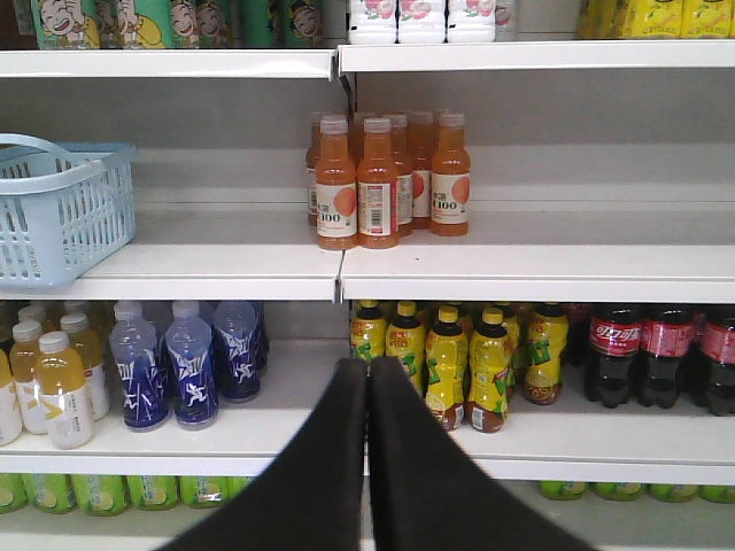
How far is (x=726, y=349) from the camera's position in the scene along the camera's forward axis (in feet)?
3.016

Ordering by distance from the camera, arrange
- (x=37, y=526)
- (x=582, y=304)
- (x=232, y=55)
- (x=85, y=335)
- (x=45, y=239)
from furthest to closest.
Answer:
1. (x=37, y=526)
2. (x=582, y=304)
3. (x=85, y=335)
4. (x=45, y=239)
5. (x=232, y=55)

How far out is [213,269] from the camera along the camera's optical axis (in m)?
0.814

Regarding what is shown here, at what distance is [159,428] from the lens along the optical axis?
37.45 inches

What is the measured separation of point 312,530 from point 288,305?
1142 millimetres

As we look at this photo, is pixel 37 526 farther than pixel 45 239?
Yes

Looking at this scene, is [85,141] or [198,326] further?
[85,141]

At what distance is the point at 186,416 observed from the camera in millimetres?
939

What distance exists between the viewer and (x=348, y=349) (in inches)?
46.45

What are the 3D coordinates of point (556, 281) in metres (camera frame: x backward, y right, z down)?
(-0.765, 0.257, 0.031)

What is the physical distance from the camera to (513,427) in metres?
0.937

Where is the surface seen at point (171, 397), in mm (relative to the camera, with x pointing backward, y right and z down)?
(-988, -333, 241)

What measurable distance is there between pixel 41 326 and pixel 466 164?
72.9 cm

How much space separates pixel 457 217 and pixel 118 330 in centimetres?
56.9

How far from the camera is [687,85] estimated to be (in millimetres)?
1003

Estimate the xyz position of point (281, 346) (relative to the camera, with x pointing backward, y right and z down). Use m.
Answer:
(-1.192, -0.173, 0.184)

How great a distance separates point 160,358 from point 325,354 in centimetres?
34.3

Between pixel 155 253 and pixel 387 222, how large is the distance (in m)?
0.361

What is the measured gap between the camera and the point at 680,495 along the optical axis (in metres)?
1.089

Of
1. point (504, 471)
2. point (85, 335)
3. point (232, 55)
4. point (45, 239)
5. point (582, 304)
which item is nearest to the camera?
point (232, 55)

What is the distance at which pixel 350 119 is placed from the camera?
103.9 cm

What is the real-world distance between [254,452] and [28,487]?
0.533m
